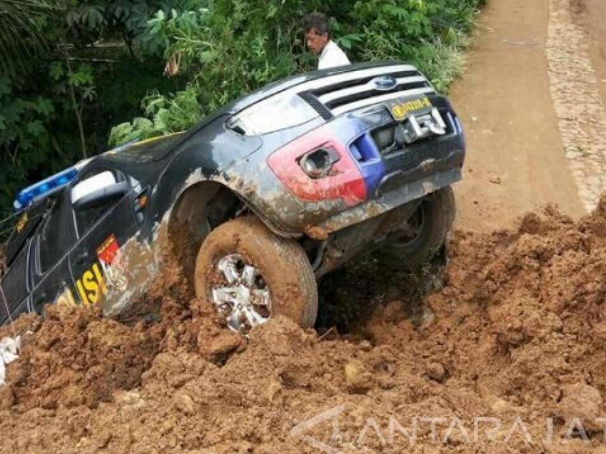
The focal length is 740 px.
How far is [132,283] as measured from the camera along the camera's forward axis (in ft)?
14.3

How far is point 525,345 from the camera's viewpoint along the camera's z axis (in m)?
3.57

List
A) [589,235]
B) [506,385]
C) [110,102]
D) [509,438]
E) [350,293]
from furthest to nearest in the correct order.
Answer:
1. [110,102]
2. [350,293]
3. [589,235]
4. [506,385]
5. [509,438]

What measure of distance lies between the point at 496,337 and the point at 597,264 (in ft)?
2.03

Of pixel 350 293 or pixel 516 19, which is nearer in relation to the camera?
pixel 350 293

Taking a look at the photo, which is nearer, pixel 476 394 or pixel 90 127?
pixel 476 394

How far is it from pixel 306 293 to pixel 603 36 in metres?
7.92

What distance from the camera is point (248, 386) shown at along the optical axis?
3.32 meters

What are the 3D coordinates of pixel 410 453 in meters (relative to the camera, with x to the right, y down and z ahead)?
(0.41, 0.87, 2.84)

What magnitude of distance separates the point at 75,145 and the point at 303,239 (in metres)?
7.26

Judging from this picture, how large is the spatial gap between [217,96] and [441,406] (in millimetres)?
5135

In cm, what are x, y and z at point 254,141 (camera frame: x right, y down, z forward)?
(-24, -42, 368)

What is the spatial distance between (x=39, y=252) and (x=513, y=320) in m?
3.57

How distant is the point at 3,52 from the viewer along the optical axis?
8376 mm

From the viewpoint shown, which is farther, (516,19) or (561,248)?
(516,19)

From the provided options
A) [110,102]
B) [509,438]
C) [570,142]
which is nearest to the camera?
[509,438]

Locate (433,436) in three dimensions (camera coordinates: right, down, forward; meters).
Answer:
(0.52, 0.84, 2.95)

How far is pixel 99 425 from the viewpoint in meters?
3.33

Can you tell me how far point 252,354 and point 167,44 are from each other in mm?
5563

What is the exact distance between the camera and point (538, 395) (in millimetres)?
3269

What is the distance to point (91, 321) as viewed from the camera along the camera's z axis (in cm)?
448

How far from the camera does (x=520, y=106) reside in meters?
7.78

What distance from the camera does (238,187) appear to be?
365 centimetres
